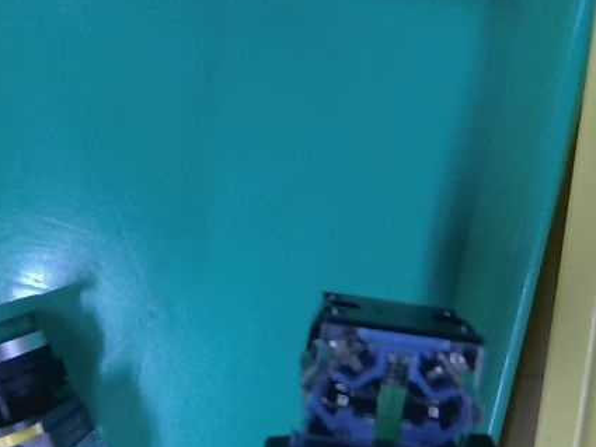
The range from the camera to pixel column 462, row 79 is 23.9 cm.
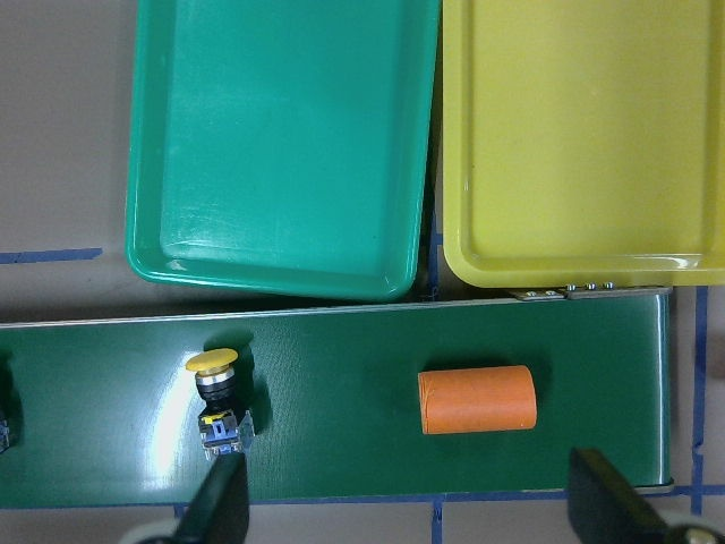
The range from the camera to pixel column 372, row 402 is 41.1 cm.
